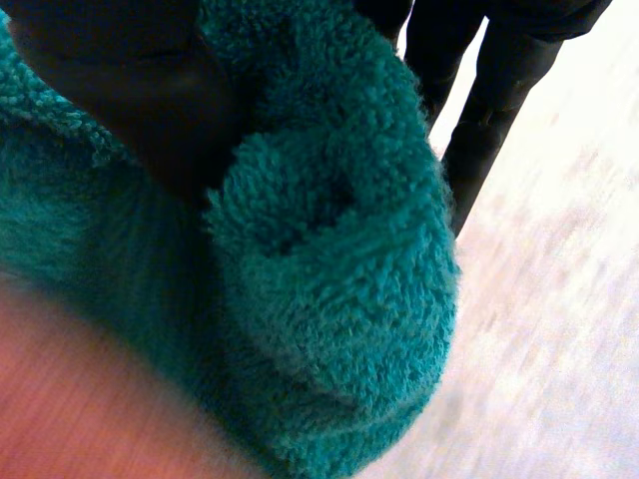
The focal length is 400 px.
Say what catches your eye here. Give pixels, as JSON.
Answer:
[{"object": "teal towel", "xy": [330, 269]}]

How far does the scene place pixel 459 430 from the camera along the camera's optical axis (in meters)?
0.452

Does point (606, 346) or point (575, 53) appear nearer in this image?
point (606, 346)

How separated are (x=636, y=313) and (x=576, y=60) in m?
0.370

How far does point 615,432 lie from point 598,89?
462 mm

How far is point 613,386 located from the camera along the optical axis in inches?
18.47

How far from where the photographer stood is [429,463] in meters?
0.443

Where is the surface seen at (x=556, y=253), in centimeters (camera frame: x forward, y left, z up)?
(50.6, -31.2, -2.3)

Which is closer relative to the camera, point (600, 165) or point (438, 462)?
point (438, 462)

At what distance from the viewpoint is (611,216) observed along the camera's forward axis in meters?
0.521

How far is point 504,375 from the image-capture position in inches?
18.44

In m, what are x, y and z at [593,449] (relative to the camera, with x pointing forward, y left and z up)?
(0.451, -0.321, -0.247)

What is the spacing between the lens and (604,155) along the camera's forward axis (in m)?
0.543

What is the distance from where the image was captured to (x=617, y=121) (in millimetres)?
556

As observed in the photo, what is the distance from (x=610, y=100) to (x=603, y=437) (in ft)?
1.491

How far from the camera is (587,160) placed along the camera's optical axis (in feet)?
1.772

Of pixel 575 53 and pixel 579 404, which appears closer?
pixel 579 404

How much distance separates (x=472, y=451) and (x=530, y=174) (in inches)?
14.19
